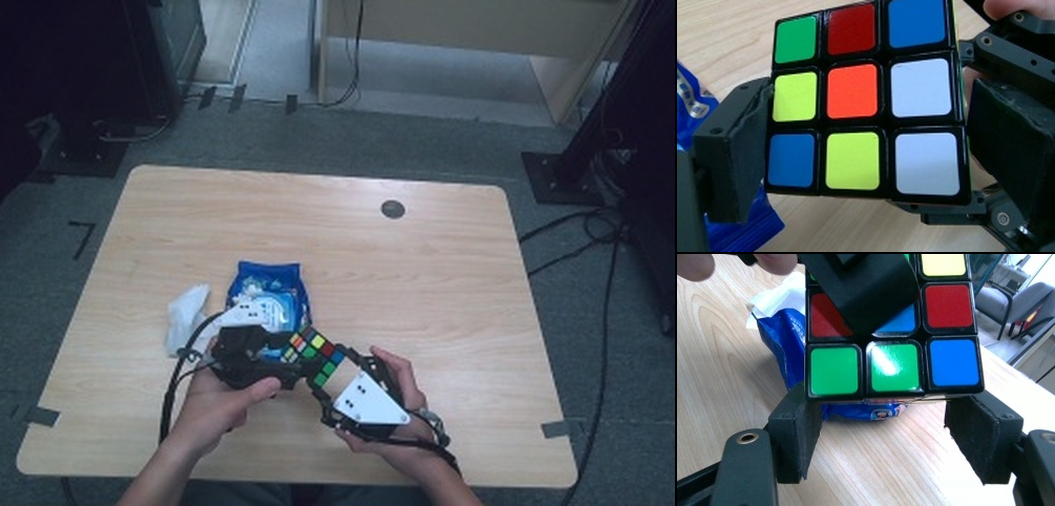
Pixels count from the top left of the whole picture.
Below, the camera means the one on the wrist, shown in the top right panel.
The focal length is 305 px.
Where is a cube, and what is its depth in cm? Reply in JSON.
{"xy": [866, 100], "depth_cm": 9.3}
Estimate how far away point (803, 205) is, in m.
0.193
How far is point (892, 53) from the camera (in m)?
0.095
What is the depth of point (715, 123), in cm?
7.5
